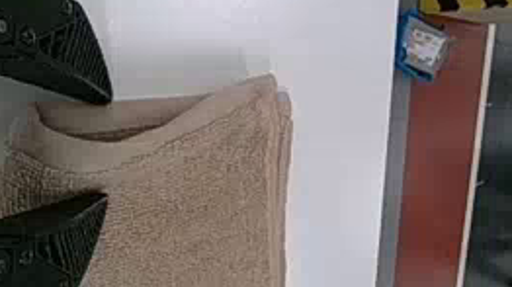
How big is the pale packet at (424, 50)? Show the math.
Real span ≈ 15.9 cm
Endpoints: (418, 69), (430, 32)
Apparent span = √((430 - 418)² + (69 - 32)²) = 39 px
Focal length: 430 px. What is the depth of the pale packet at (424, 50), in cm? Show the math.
Distance from the camera = focal length · real span / apparent span = 430 · 15.9 / 39 = 175.3 cm
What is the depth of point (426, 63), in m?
1.81
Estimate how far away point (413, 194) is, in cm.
217.6
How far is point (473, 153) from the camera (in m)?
2.66
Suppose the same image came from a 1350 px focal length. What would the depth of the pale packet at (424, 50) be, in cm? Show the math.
Distance from the camera = focal length · real span / apparent span = 1350 · 15.9 / 39 = 550.4 cm
